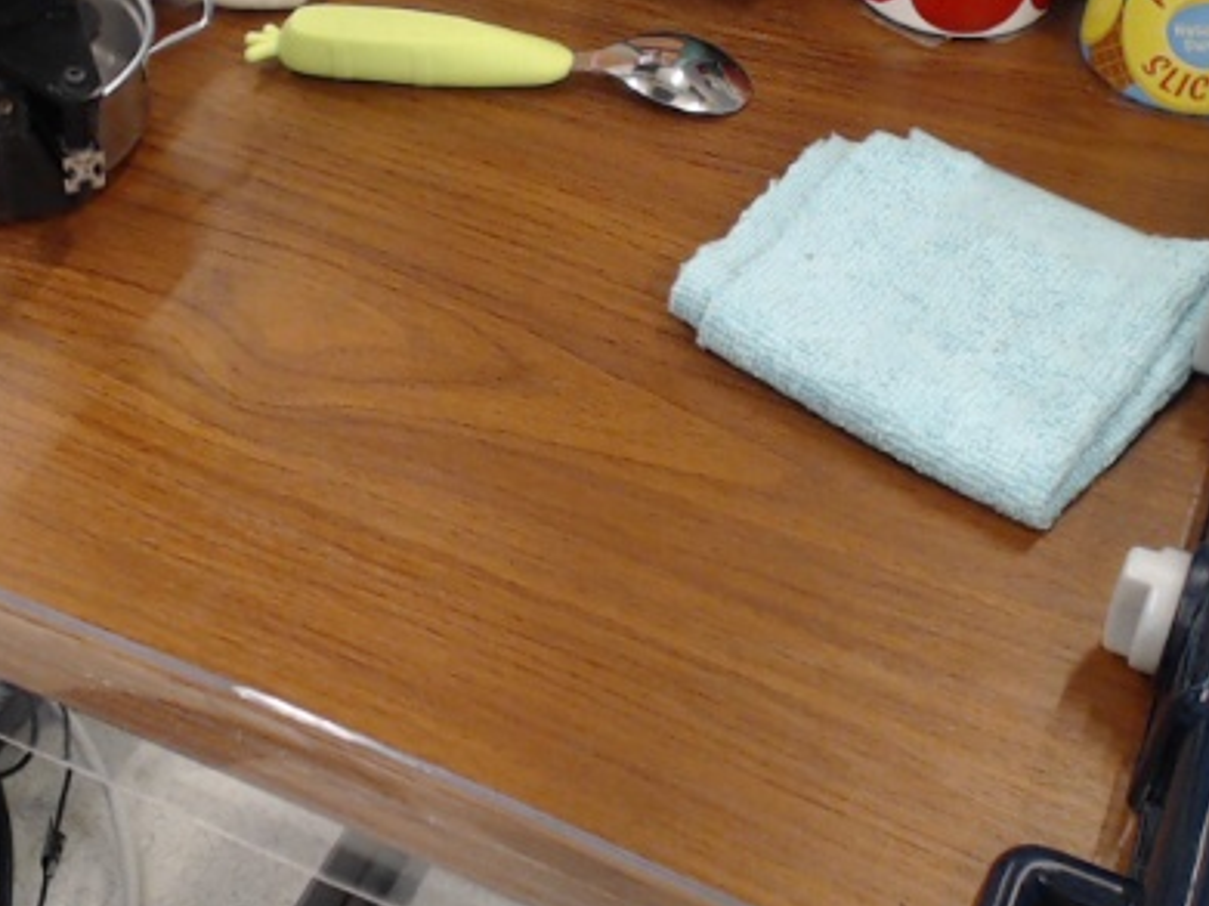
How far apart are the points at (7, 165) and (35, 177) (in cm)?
1.6
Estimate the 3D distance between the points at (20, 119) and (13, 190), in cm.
2.3
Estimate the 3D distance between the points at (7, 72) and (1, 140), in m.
0.018
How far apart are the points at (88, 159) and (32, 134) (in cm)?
3.2
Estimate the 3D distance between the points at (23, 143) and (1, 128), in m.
0.007
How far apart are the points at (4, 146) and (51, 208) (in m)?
0.032
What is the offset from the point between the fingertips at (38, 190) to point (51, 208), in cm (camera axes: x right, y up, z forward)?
0.6, -0.6, -0.9
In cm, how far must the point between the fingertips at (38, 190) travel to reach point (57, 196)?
1.3
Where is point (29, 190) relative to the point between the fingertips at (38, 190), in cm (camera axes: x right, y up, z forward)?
0.2, -0.2, -1.6
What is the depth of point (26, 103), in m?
0.467
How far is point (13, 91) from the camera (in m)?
0.464
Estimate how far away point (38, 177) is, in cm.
49.4
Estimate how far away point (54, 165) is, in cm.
49.4
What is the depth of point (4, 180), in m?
0.483
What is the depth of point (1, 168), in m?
0.480
